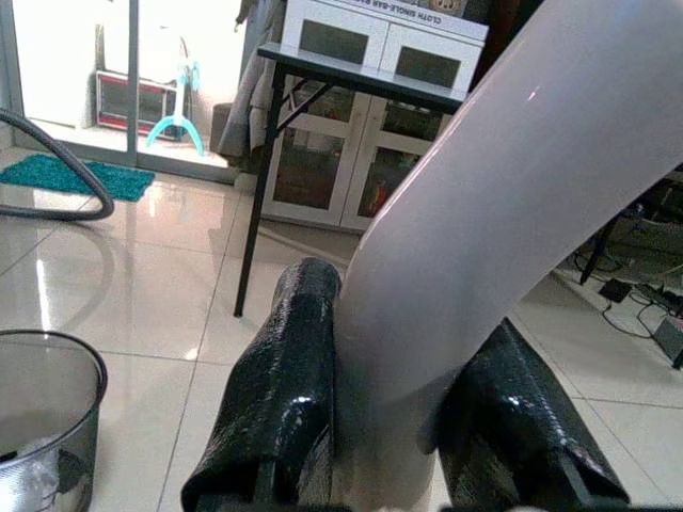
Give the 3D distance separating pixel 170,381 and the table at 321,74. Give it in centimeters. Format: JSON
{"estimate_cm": 70.1}

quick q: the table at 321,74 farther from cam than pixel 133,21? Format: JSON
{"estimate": false}

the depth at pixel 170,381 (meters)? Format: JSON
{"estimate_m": 0.899}

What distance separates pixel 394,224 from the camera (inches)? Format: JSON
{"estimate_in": 2.4}

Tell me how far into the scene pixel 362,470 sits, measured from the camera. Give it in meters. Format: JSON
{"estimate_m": 0.073}

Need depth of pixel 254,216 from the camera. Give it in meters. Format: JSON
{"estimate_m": 1.014}

